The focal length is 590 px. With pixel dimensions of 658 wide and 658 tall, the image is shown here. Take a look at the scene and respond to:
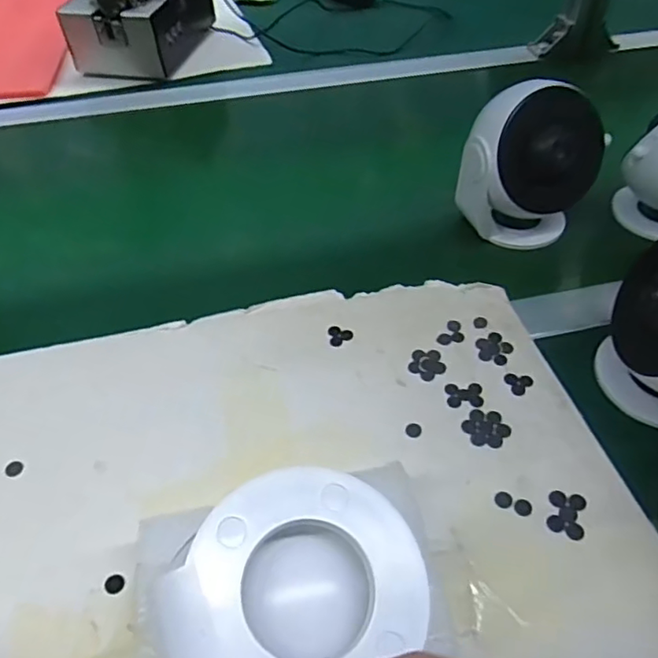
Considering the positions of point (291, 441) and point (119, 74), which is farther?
point (119, 74)

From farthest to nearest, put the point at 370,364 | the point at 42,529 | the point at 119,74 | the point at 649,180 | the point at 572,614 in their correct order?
the point at 119,74
the point at 649,180
the point at 370,364
the point at 42,529
the point at 572,614

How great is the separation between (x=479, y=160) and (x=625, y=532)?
0.29m

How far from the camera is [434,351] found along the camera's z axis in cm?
42.9

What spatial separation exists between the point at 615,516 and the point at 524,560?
0.202ft

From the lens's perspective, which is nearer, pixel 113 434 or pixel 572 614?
pixel 572 614

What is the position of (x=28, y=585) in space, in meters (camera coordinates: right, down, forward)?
(-0.165, 0.141, 0.323)

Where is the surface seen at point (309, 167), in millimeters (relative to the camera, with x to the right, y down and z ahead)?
(-50, -422, 1529)

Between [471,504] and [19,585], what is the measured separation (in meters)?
0.26

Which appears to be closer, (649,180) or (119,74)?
(649,180)

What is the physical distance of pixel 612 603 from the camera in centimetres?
31.2

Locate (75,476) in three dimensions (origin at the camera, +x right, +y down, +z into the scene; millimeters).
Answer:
(-158, 92, 366)

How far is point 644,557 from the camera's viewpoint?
1.066 ft

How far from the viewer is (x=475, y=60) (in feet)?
2.55

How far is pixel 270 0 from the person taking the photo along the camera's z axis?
93.9 centimetres

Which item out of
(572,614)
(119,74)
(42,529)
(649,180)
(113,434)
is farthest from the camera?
(119,74)

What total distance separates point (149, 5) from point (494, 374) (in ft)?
1.96

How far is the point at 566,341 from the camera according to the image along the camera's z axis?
0.43 meters

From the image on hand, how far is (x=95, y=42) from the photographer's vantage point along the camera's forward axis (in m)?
0.72

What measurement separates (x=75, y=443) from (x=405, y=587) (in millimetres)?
259

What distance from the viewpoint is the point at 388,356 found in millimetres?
427

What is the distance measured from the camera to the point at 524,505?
0.35 m

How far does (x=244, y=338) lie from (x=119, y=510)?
0.484 feet
